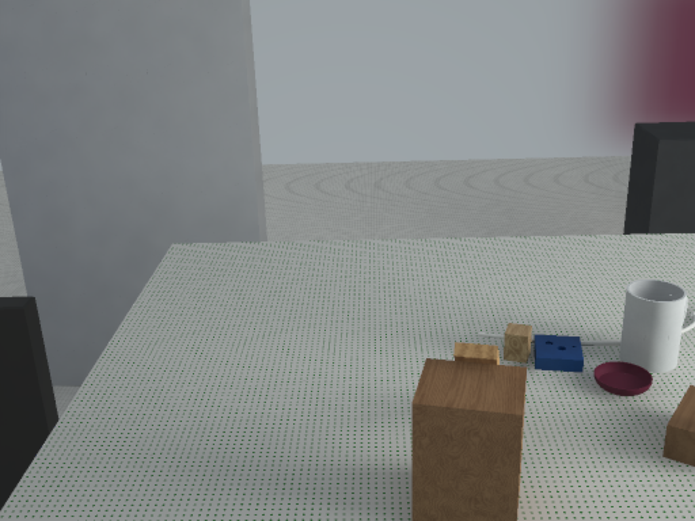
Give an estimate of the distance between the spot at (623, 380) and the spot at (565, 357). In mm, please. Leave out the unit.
79

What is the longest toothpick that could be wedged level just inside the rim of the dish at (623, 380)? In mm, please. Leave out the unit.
69

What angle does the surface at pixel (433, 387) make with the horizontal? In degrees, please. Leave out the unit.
0

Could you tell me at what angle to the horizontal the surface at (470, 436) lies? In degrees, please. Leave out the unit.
90

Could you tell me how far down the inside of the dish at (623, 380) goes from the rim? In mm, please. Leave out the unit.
12

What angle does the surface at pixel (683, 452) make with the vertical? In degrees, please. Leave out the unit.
0

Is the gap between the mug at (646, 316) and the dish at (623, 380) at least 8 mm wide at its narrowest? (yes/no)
Yes

